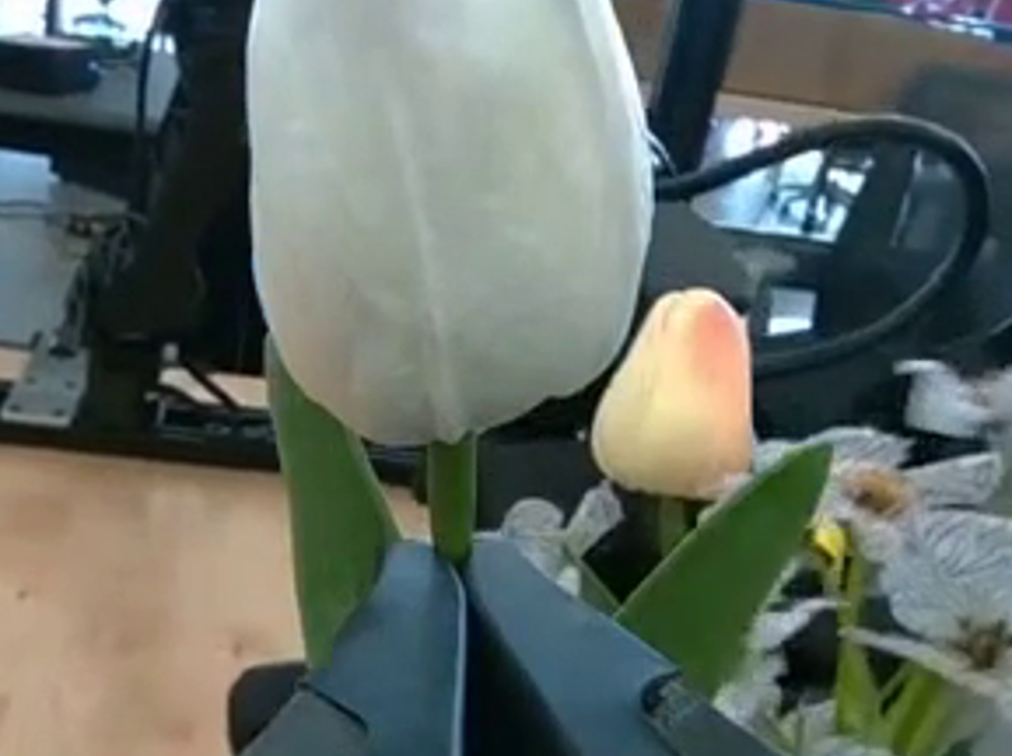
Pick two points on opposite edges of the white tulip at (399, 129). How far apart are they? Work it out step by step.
True size ≈ 3.7 cm
Endpoints: (251, 134), (647, 121)
Size in pixels = √((647 - 251)² + (134 - 121)²) = 396 px
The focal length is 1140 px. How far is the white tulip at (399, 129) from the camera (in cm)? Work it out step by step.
Depth = focal length × true size / size in pixels = 1140 × 3.7 / 396 = 10.7 cm
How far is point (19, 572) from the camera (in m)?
0.70
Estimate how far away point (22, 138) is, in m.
1.38
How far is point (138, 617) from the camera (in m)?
0.68
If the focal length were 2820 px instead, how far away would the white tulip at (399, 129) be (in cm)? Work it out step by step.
Depth = focal length × true size / size in pixels = 2820 × 3.7 / 396 = 26.3 cm
